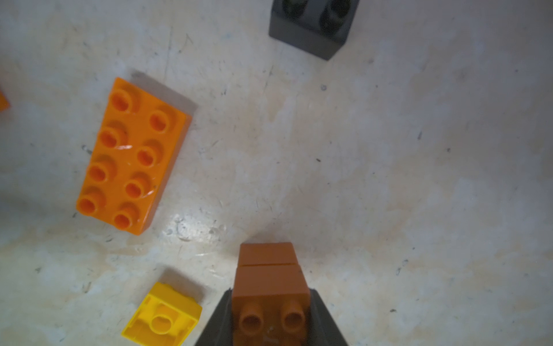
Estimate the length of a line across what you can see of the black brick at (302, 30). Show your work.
True size ≈ 3.3 cm
Endpoints: (268, 30), (349, 30)
Size in pixels = 349 − 268 = 81 px
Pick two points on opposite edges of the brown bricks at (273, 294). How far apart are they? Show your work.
True size ≈ 3.1 cm
Endpoints: (232, 294), (310, 294)
Size in pixels = 310 − 232 = 78 px
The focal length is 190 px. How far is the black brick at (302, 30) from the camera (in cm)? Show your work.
Depth = focal length × true size ÷ size in pixels = 190 × 3.3 ÷ 81 = 7.7 cm
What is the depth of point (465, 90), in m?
0.101
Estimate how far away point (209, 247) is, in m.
0.114
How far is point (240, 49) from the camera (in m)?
0.090
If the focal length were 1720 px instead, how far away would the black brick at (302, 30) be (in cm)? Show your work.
Depth = focal length × true size ÷ size in pixels = 1720 × 3.3 ÷ 81 = 70.1 cm
